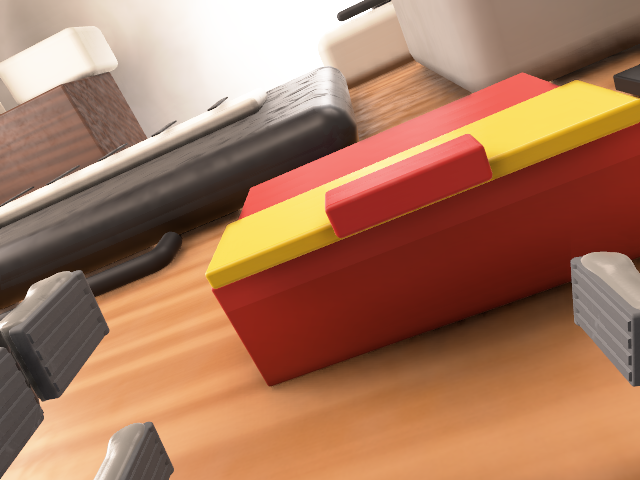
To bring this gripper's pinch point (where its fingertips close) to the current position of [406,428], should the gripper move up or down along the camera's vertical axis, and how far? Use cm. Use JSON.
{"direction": "down", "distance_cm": 5.4}

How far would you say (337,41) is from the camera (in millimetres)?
1129

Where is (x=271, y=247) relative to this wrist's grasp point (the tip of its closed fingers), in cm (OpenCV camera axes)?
(-2.6, -2.4, 6.3)

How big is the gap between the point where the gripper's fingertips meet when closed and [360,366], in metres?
0.13

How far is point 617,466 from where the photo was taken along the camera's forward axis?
175mm

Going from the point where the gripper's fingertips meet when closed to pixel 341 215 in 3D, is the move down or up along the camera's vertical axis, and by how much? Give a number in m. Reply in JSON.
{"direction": "up", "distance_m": 0.036}

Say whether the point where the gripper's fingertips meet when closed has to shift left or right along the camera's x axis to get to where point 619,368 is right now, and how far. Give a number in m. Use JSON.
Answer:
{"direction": "right", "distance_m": 0.064}

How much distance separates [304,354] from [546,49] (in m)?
0.43

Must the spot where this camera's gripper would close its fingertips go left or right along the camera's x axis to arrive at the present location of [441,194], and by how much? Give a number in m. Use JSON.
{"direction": "right", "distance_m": 0.037}

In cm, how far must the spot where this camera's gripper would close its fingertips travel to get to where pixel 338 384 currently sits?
13.0

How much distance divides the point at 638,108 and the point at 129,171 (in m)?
0.76

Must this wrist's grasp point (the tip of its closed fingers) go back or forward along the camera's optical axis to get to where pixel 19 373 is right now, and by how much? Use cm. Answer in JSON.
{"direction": "back", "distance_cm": 3.9}

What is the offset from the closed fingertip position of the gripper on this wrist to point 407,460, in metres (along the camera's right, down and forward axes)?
(0.029, 0.061, 0.060)

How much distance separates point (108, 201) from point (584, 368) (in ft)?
1.91

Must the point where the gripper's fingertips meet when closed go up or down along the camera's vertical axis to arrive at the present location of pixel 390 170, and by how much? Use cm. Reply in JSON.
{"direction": "up", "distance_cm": 5.3}

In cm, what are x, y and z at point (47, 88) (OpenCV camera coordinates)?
(-126.2, -70.1, 244.0)

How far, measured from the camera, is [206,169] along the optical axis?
619mm

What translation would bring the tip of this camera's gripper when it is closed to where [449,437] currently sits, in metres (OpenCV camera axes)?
(0.046, 0.053, 0.061)

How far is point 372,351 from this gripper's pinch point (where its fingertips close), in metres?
0.14

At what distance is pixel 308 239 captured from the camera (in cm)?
21.2
